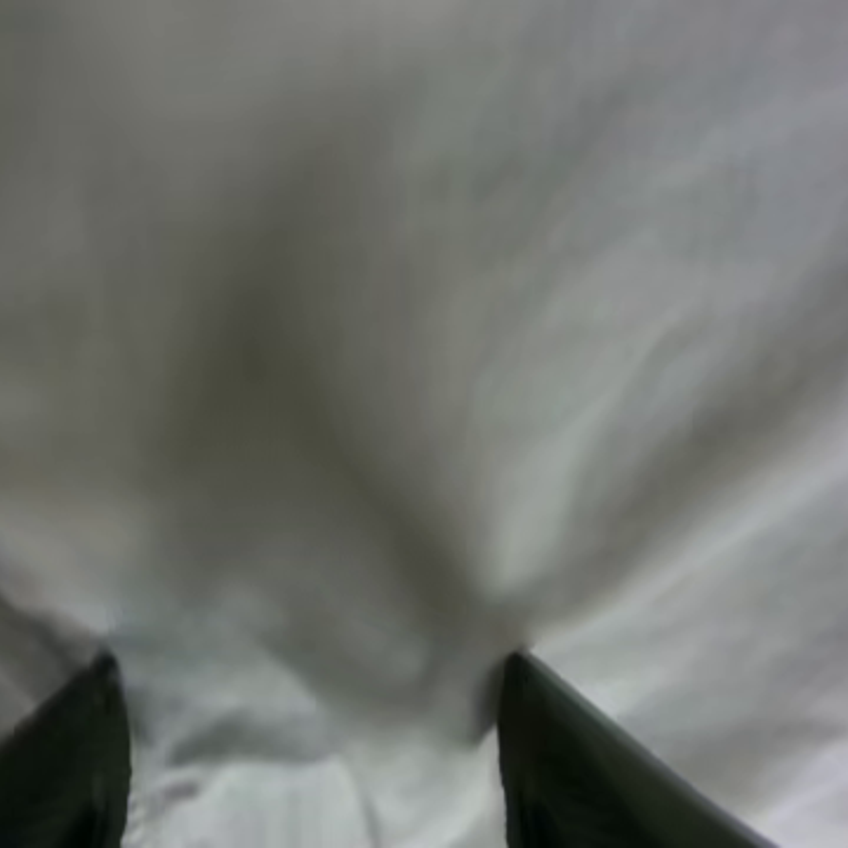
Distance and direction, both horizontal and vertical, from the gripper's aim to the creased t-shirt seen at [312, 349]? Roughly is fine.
right: 0 cm; up: 4 cm
